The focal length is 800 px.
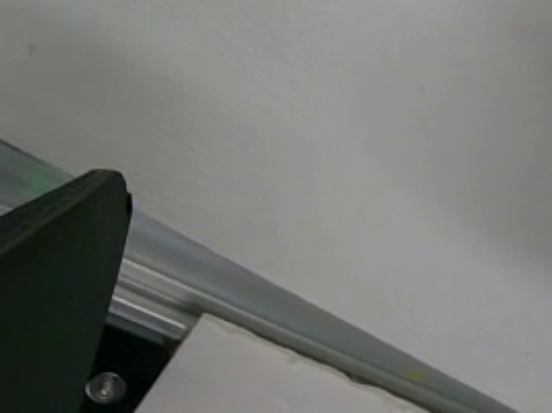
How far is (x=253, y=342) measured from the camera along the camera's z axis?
1.499ft

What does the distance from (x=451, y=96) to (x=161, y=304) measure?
0.624 feet

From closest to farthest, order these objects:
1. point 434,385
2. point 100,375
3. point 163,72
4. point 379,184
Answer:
1. point 163,72
2. point 379,184
3. point 100,375
4. point 434,385

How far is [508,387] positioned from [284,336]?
149mm

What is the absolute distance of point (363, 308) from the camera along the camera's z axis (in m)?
0.46

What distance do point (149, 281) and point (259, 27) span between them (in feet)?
0.50

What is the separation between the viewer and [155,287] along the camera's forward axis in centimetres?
44.4

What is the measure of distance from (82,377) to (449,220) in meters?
0.32

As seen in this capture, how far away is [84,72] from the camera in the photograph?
0.38m

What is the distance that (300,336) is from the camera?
0.47 metres

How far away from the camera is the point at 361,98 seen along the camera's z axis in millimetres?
398

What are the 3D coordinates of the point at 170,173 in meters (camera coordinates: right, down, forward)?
(-0.052, -0.017, 0.407)

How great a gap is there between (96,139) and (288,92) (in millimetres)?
94

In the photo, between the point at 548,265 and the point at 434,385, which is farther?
the point at 434,385

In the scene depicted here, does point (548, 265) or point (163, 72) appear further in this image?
point (548, 265)

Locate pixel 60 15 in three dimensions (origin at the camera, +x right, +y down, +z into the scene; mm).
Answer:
(-97, -86, 364)

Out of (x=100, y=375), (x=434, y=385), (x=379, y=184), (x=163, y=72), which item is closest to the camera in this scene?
(x=163, y=72)

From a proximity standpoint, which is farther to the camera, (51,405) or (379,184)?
(379,184)

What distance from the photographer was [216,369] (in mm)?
462

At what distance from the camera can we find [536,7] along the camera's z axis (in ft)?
1.26

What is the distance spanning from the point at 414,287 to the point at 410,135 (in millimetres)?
95

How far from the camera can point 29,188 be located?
40.6 centimetres

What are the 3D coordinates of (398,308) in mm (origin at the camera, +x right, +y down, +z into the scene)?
(70, 57, 462)
